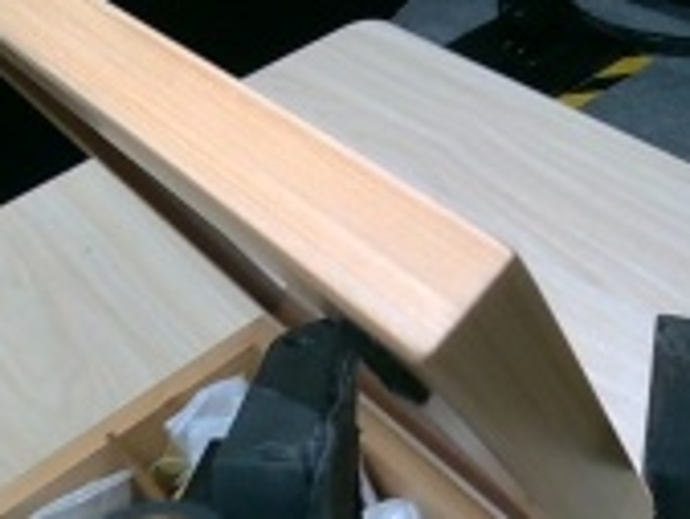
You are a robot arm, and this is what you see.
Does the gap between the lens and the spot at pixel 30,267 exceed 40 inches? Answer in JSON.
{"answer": false}
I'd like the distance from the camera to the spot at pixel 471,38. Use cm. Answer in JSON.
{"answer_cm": 186.0}
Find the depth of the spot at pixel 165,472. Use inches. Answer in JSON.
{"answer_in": 13.7}
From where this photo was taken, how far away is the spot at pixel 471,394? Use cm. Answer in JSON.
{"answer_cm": 7.7}
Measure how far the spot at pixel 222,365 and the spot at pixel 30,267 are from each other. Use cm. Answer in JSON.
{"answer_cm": 24.2}
